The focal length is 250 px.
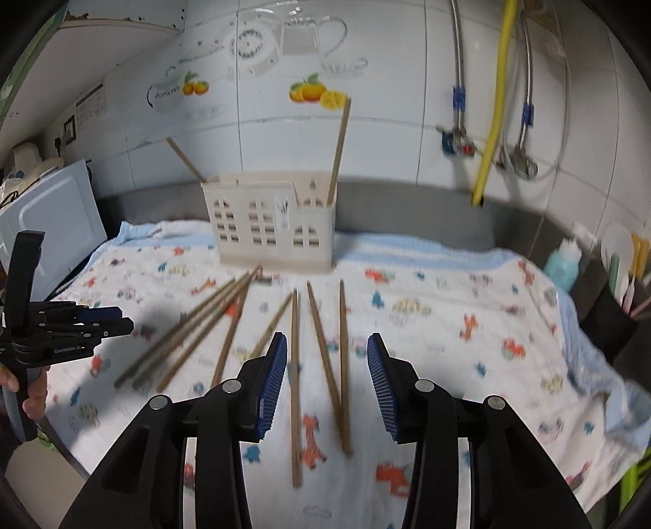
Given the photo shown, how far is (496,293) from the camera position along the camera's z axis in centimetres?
34.0

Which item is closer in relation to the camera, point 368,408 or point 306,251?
point 368,408

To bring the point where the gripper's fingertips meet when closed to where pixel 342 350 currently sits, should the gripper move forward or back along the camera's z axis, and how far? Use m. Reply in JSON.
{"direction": "forward", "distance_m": 0.137}

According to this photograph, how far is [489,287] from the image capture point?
0.35 metres

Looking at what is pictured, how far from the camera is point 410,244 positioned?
17.50 inches

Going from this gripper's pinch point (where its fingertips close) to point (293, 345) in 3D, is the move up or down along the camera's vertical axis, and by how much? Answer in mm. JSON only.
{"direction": "down", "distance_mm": 40}

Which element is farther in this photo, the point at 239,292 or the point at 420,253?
the point at 420,253

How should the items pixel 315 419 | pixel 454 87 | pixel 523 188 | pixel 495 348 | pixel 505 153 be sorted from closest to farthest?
pixel 315 419, pixel 495 348, pixel 454 87, pixel 505 153, pixel 523 188

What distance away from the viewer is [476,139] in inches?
13.44

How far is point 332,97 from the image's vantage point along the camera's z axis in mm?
343

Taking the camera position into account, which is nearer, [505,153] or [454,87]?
[454,87]

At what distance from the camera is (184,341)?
271mm

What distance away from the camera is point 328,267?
0.38 metres

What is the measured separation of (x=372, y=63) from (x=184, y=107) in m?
0.37

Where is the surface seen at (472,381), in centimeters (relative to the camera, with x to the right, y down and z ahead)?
(16.3, 11.6, 22.4)

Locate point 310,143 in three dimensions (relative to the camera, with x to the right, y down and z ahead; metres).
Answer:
(-0.026, -0.237, 0.399)

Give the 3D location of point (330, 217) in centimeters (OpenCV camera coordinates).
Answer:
(0.7, -7.8, 32.8)

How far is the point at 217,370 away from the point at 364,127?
42.0 centimetres

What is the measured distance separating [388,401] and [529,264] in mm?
429

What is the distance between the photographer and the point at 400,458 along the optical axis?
0.17 metres

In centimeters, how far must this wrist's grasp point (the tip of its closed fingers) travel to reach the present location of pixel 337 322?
17.5

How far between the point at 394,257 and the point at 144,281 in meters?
0.45

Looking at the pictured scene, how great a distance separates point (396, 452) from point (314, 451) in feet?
0.24

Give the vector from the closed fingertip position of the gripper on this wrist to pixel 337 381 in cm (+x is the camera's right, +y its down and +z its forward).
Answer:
(1.2, 6.9, 10.9)

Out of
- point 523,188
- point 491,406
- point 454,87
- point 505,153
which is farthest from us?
point 523,188

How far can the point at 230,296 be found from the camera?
33.3 cm

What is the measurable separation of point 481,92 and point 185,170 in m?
0.60
